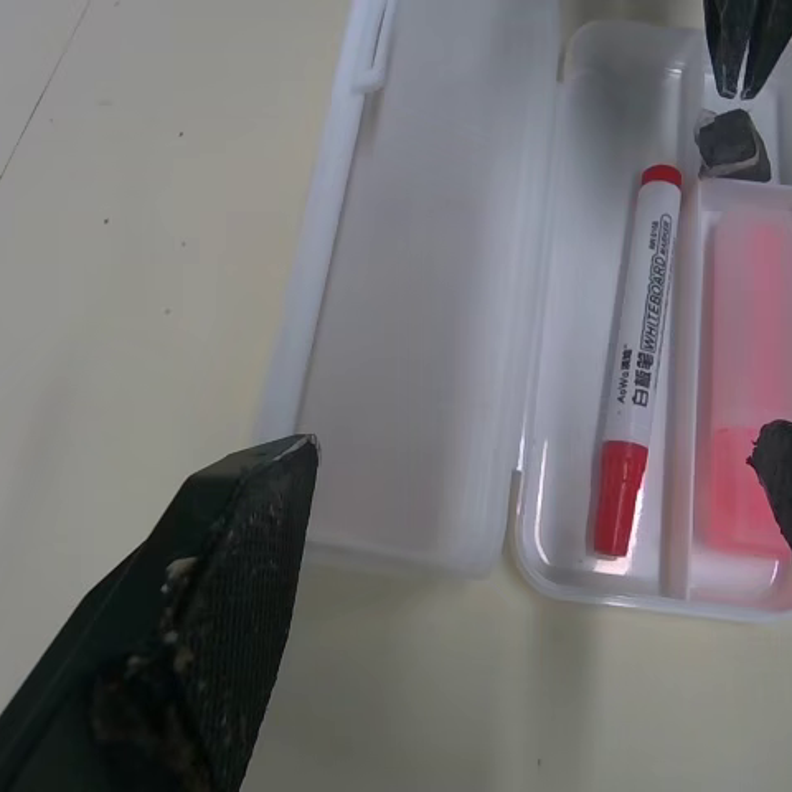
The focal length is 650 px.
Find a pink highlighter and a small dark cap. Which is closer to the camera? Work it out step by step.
Pink highlighter: at (761, 380), depth ≈ 19.7 cm
Small dark cap: at (730, 142), depth ≈ 21.9 cm
Depths: 19.7 < 21.9
Closer: pink highlighter
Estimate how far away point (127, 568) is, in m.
0.064
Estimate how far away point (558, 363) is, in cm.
21.4
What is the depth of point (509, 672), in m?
0.194
